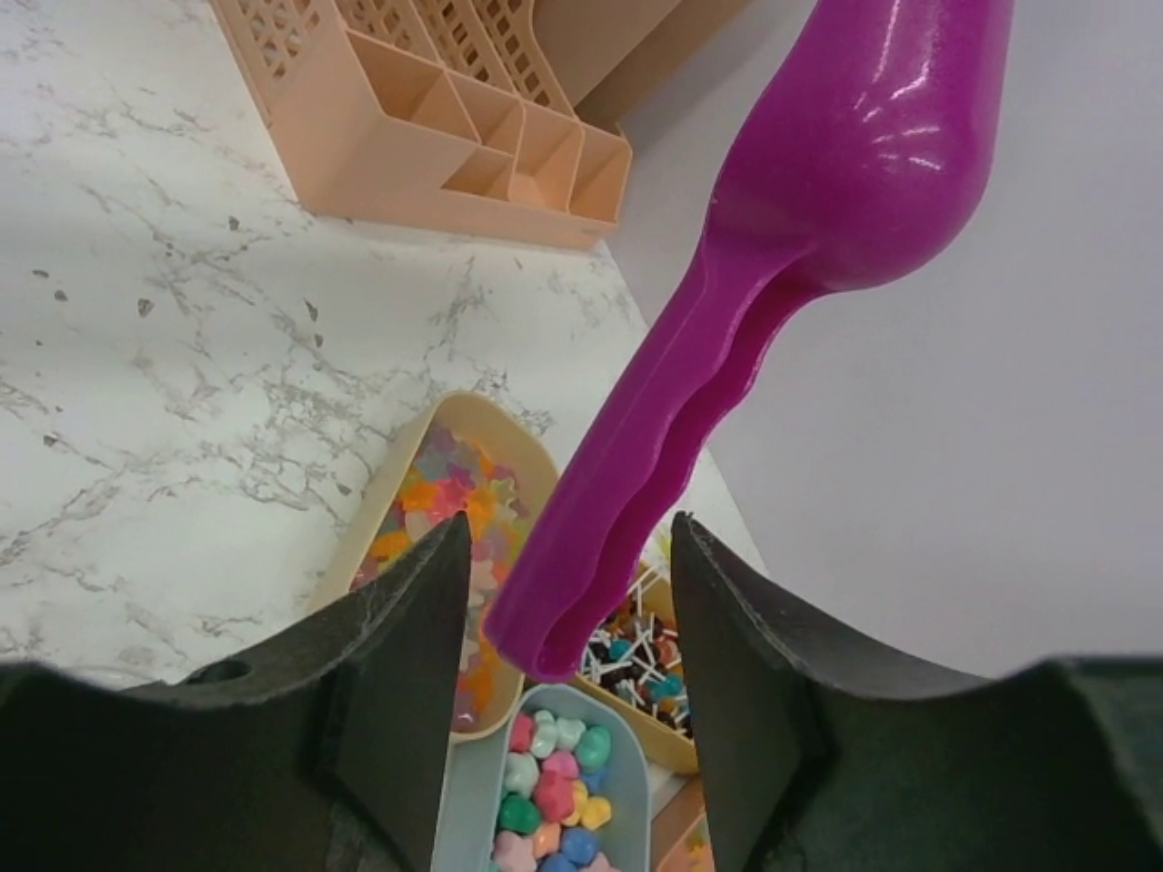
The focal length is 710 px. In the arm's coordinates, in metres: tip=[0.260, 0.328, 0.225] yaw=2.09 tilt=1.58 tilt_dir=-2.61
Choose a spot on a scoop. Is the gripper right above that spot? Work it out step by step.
Scoop: pixel (854, 173)
Spot straight below the gripper: (164, 761)
Error right in the image ≈ 0.005 m
Error up in the image ≈ 0.056 m
Image right, in the arm's axes = (cos(yaw), sin(yaw)) = (cos(2.09), sin(2.09)) = (-0.496, 0.868)
Image up, in the arm's axes = (-sin(yaw), cos(yaw)) = (-0.868, -0.496)
Move = error right × image right + error up × image up = 0.005 × (-0.496, 0.868) + 0.056 × (-0.868, -0.496) = (-0.051, -0.023) m
Target = tip + move = (0.260, 0.328) + (-0.051, -0.023) = (0.209, 0.305) m
Length of the move = √((-0.051)² + (-0.023)²) = 0.056 m
Lined up (within 0.02 m)? 0.056 ≥ 0.02, so no
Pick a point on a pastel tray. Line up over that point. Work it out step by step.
Pastel tray: pixel (469, 416)
Spot straight below the gripper: (164, 761)
Error right in the image ≈ 0.089 m
Error up in the image ≈ 0.207 m
Image right, in the arm's axes = (cos(yaw), sin(yaw)) = (cos(2.09), sin(2.09)) = (-0.496, 0.868)
Image up, in the arm's axes = (-sin(yaw), cos(yaw)) = (-0.868, -0.496)
Move = error right × image right + error up × image up = 0.089 × (-0.496, 0.868) + 0.207 × (-0.868, -0.496) = (-0.224, -0.025) m
Target = tip + move = (0.260, 0.328) + (-0.224, -0.025) = (0.036, 0.303) m
Length of the move = √((-0.224)² + (-0.025)²) = 0.225 m
Lined up before moving (within 0.02 m)? 0.225 ≥ 0.02, so no
